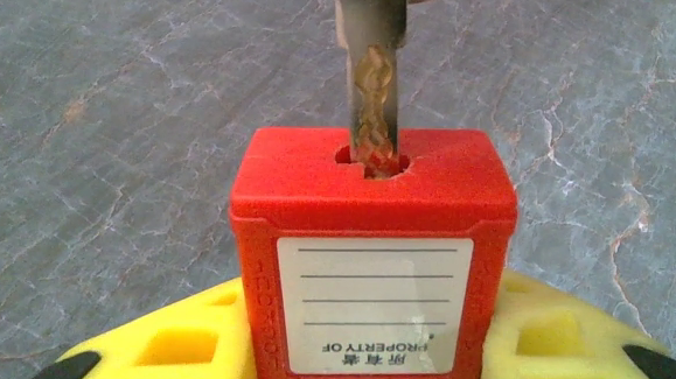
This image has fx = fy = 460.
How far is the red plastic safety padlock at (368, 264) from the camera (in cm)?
6.5
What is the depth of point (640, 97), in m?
0.339
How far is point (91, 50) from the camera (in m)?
0.326
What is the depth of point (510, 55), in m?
0.356
